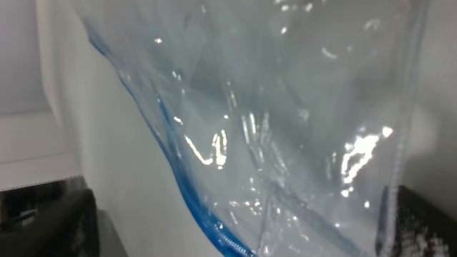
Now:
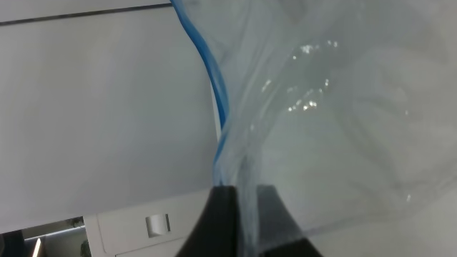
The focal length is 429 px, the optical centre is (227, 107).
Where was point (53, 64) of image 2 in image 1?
out of view
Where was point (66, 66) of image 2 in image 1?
out of view
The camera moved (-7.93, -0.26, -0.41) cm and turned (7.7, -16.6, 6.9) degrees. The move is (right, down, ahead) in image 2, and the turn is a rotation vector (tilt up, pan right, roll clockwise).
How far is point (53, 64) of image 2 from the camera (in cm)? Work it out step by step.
Match in image 1: out of view, so can't triangulate
Depth ≈ 46.0 cm
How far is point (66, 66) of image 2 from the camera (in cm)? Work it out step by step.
Match in image 1: out of view, so can't triangulate
Depth ≈ 46.2 cm
